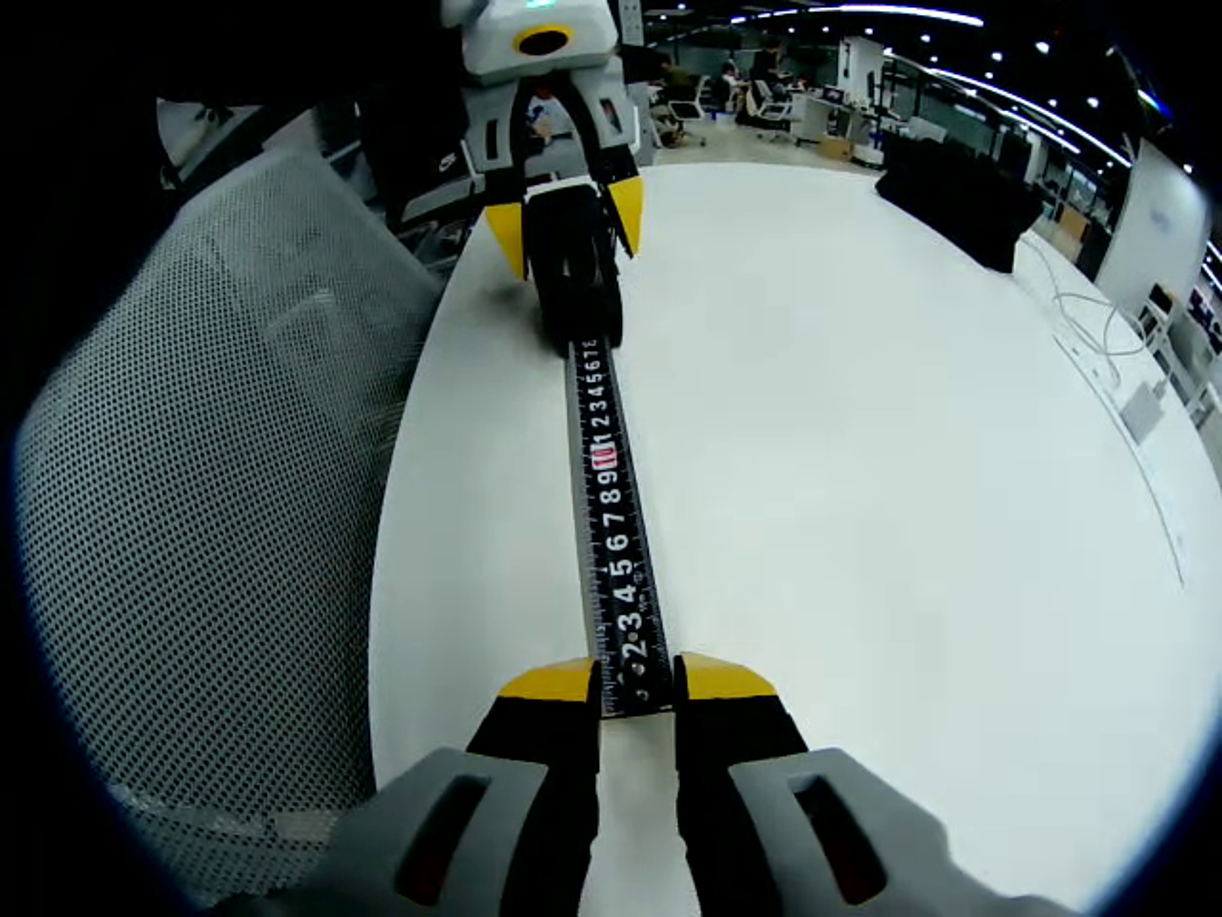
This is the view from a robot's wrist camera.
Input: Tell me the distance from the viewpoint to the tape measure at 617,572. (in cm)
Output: 14.4 cm
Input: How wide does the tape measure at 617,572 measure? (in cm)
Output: 2.5 cm
